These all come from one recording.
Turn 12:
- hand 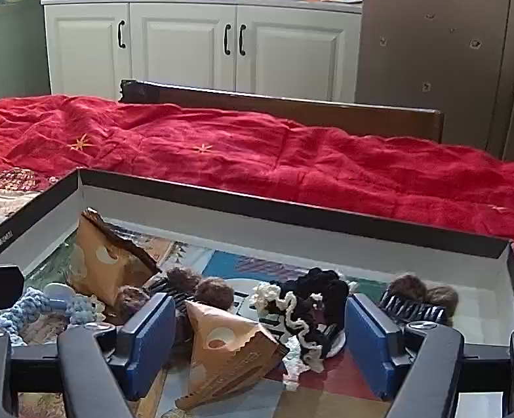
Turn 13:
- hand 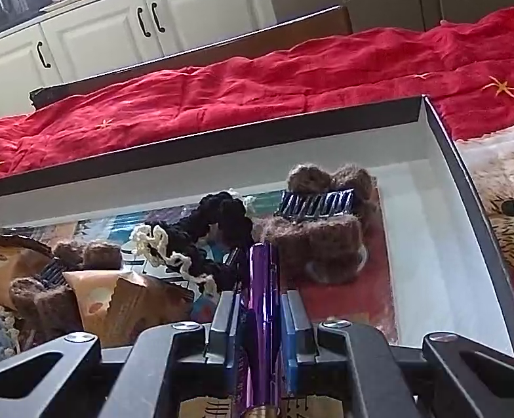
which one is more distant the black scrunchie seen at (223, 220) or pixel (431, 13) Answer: Pixel (431, 13).
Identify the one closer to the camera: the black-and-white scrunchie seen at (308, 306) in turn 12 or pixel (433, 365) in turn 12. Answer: Pixel (433, 365) in turn 12.
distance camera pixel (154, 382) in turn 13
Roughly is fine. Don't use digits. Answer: Seventy-three millimetres.
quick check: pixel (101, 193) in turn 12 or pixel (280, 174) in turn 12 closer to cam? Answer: Pixel (101, 193) in turn 12.
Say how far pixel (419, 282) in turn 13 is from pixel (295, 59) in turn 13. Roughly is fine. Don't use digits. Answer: Three hundred three millimetres.
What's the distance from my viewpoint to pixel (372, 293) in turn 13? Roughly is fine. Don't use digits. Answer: One hundred ninety-eight millimetres.
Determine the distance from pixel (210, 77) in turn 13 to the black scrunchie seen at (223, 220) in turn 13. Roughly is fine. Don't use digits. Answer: Two hundred sixty-seven millimetres.
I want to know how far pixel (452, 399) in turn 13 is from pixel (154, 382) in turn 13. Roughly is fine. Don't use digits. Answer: Forty-eight millimetres.
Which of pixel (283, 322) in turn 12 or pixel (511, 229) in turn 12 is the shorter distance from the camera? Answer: Pixel (283, 322) in turn 12.
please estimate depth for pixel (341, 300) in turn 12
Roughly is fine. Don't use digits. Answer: Two hundred fifty-nine millimetres.
